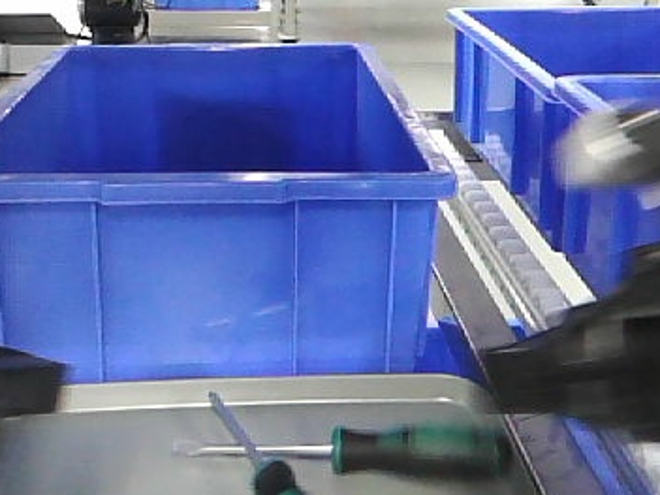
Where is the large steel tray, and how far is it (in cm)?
(115, 460), 59.4 cm
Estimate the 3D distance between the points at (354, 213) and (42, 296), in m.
0.22
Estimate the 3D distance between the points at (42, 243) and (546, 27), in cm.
88.1
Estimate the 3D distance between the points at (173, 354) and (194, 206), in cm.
11.5
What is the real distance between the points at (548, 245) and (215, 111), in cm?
39.7
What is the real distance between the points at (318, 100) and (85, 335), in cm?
48.8
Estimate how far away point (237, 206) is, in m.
0.62
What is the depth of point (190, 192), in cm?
60.3
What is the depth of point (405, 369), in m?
0.66
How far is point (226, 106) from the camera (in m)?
1.06
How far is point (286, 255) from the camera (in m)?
0.64
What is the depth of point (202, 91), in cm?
105.6
